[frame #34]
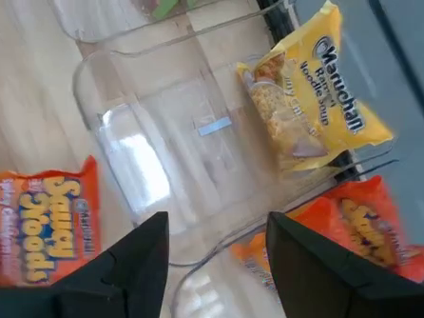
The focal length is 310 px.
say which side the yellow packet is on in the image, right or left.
right
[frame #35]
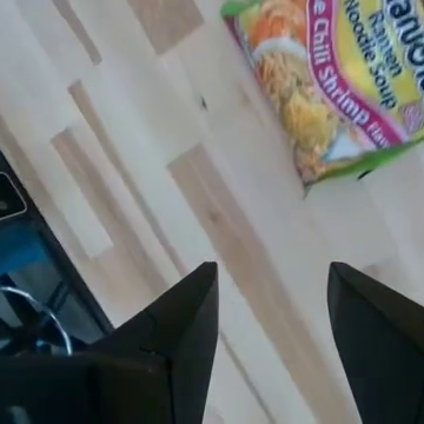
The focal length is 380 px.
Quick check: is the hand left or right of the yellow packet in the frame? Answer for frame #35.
left
